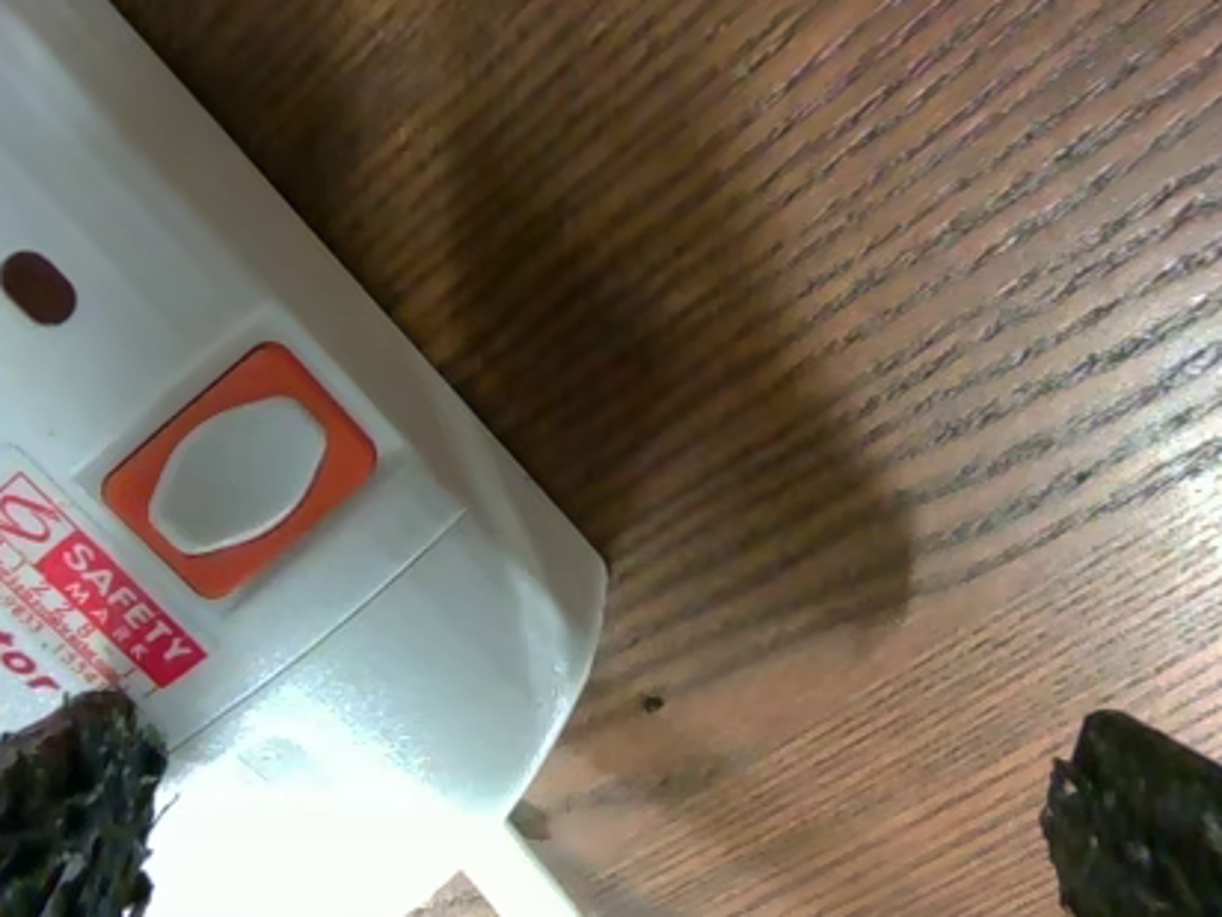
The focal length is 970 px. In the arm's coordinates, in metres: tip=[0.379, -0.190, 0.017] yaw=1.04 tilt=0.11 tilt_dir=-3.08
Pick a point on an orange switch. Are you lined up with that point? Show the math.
Orange switch: at (256, 461)
Spot straight below the gripper: (628, 603)
Error right in the image ≈ -0.034 m
Error up in the image ≈ 0.029 m
Image right, in the arm's axes = (cos(yaw), sin(yaw)) = (cos(1.04), sin(1.04)) = (0.506, 0.862)
Image up, in the arm's axes = (-sin(yaw), cos(yaw)) = (-0.862, 0.506)
Move = error right · image right + error up · image up = -0.034 · (0.506, 0.862) + 0.029 · (-0.862, 0.506) = (-0.042, -0.015) m
Goal = tip + move = (0.379, -0.190) + (-0.042, -0.015) = (0.337, -0.205) m
Length of the move = √((-0.042)² + (-0.015)²) = 0.045 m
Lined up (within 0.02 m)? 0.045 ≥ 0.02, so no
